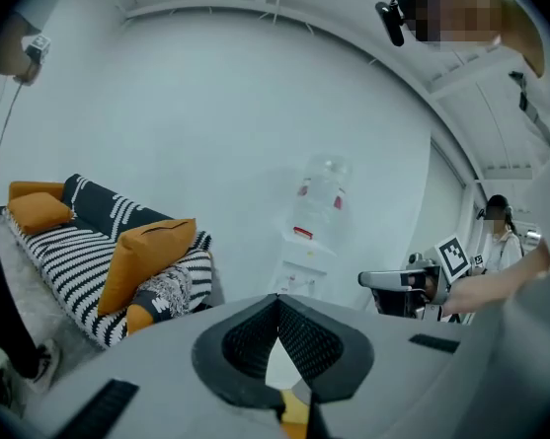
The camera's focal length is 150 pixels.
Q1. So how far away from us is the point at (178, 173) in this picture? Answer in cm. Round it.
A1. 92

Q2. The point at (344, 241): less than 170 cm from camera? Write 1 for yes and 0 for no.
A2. 1

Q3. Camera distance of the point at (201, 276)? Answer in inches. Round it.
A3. 27

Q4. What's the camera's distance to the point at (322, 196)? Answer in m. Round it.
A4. 0.74

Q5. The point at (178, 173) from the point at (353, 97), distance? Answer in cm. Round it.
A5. 154

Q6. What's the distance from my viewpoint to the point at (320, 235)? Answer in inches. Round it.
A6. 30

